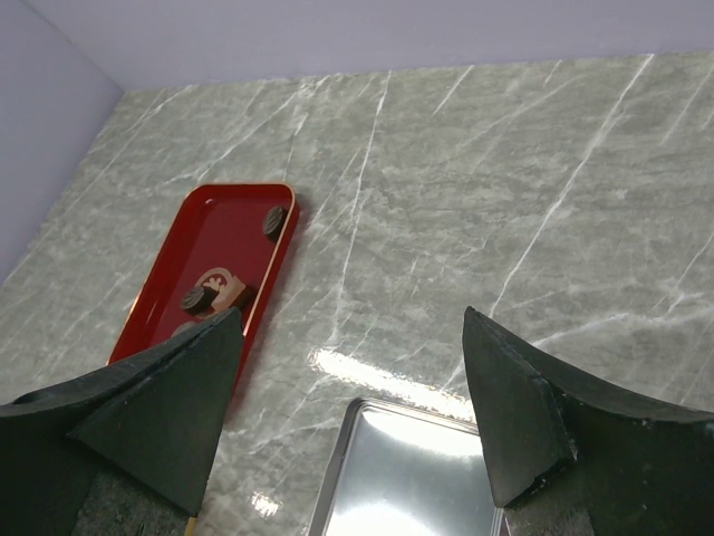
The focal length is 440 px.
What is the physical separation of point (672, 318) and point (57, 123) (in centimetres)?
85.3

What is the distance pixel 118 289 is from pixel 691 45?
611mm

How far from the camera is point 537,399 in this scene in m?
0.082

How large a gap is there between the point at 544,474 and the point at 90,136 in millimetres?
871

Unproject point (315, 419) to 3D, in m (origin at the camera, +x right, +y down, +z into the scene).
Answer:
(-0.039, 0.120, 0.340)

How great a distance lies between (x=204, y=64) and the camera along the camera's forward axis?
0.609 meters

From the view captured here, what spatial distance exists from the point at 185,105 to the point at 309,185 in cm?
31.9

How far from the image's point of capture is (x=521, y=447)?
9.1cm

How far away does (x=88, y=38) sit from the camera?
0.671 m

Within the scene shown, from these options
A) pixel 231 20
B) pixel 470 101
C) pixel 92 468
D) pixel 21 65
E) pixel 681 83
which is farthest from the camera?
pixel 21 65

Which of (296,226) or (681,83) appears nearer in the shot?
(681,83)

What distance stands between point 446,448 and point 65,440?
0.266 m

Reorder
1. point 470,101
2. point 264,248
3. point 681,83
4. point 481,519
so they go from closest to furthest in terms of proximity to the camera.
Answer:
1. point 481,519
2. point 681,83
3. point 470,101
4. point 264,248

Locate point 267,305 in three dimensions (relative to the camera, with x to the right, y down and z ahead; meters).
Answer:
(-0.092, 0.037, 0.409)

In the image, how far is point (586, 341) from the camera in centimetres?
28.1

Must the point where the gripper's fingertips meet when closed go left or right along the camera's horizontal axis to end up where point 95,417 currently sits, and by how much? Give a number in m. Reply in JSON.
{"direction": "left", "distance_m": 0.038}

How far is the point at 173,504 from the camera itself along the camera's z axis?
9.6cm

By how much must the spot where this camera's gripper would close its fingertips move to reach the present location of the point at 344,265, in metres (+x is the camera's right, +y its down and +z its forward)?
(-0.014, -0.019, 0.242)

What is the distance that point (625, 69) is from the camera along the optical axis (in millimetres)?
352

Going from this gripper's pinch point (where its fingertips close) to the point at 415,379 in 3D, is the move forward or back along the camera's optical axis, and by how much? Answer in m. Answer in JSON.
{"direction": "forward", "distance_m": 0.171}

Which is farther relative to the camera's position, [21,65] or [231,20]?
[21,65]

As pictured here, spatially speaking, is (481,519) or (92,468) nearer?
(92,468)

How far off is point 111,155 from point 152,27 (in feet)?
0.679

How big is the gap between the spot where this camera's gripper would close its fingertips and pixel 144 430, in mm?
76

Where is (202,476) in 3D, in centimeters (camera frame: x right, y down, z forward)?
(-4.3, 5.5, 11.4)

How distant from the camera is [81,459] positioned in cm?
6.6

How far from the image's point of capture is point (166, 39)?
0.596m
